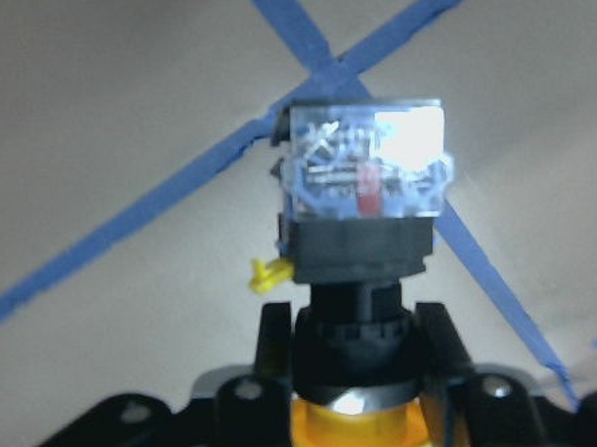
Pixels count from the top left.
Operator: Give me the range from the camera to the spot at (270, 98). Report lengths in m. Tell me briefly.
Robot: The spot at (270, 98) has a depth from the camera of 0.186 m.
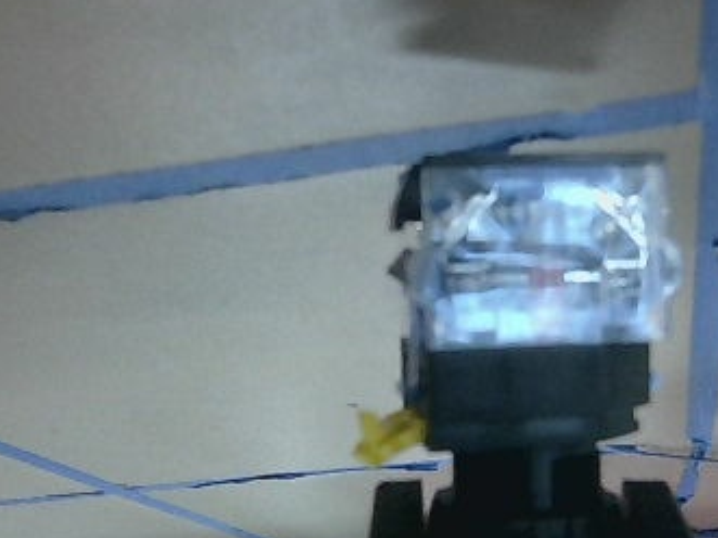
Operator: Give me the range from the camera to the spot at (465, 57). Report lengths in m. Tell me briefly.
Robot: The spot at (465, 57) has a depth from the camera of 0.153 m.
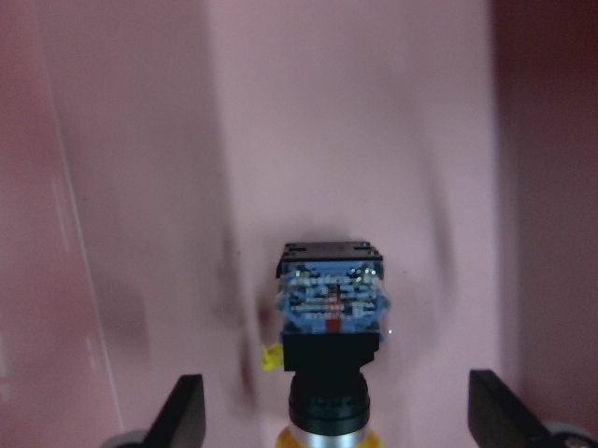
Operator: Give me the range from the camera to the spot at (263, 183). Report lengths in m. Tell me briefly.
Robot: The spot at (263, 183) has a depth from the camera of 0.161 m.
